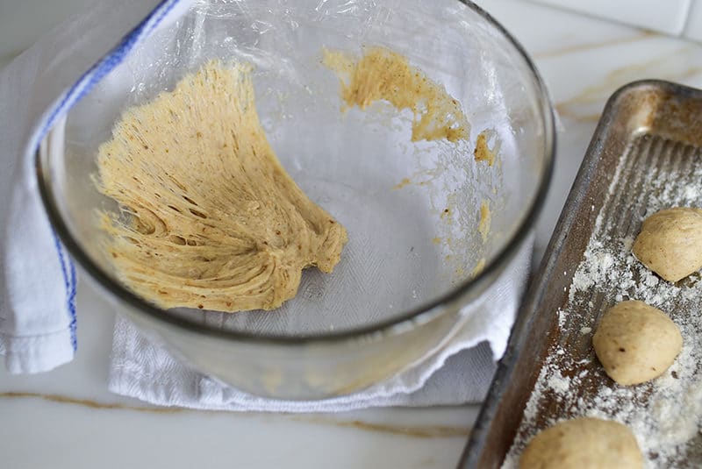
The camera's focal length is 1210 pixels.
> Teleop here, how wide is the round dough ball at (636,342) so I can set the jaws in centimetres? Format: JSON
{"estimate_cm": 5.2}
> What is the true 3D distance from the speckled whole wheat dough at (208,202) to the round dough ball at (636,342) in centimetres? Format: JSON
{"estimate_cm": 28.6}
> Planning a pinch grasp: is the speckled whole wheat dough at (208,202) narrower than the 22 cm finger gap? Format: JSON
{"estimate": true}
